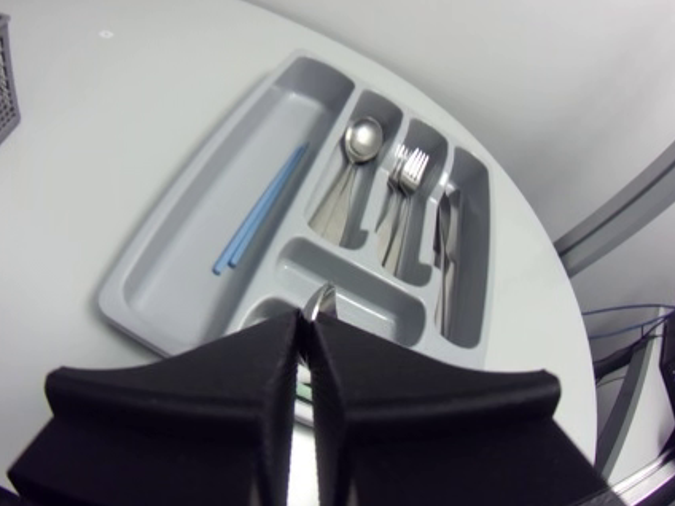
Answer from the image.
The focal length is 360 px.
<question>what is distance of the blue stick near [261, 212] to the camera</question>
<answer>Looks like 12.0 in.</answer>
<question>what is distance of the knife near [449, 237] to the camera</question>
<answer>Looks like 15.7 in.</answer>
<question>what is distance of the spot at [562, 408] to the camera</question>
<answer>Looks like 14.3 in.</answer>
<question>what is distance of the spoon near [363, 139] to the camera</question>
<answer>Looks like 15.7 in.</answer>
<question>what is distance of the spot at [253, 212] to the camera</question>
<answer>Looks like 11.9 in.</answer>
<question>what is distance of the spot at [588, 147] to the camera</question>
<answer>Looks like 23.8 in.</answer>
